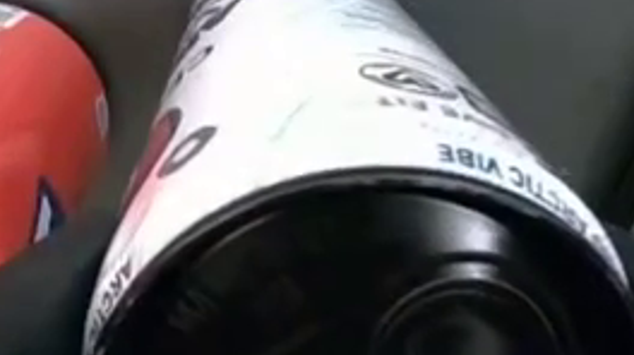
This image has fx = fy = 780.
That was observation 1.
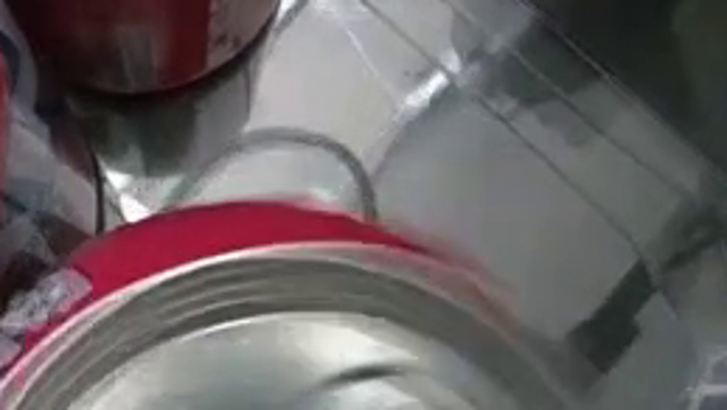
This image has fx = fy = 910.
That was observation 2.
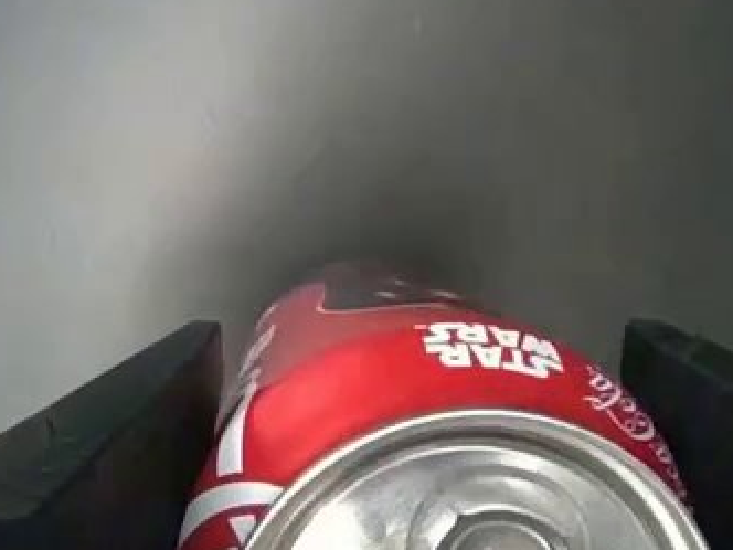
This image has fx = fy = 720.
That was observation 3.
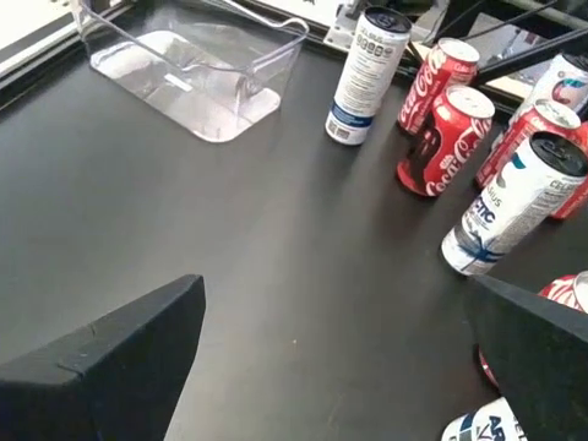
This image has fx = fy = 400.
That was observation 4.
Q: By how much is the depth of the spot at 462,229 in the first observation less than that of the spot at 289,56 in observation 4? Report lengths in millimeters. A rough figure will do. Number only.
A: 392
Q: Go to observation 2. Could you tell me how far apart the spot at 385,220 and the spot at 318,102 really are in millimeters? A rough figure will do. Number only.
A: 30
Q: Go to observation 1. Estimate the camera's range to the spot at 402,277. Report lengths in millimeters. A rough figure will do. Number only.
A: 72
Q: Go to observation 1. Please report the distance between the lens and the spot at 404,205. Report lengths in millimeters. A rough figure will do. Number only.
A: 71
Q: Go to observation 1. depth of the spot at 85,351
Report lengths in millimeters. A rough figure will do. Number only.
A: 79
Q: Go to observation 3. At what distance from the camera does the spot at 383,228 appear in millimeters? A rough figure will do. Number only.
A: 204
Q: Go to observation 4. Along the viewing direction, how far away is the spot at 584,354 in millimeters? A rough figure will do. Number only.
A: 66
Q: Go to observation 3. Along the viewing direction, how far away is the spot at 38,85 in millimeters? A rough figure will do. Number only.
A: 192
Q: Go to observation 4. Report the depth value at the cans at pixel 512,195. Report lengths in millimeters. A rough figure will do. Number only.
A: 340
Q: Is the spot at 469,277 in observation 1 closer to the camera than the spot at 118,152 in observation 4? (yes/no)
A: Yes
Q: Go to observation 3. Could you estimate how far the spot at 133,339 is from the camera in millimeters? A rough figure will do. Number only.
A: 203
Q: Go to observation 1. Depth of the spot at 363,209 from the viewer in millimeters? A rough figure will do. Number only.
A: 70
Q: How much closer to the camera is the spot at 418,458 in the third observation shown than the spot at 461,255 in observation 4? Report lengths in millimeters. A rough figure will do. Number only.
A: 332
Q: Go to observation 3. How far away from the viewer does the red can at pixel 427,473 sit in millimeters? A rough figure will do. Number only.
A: 73
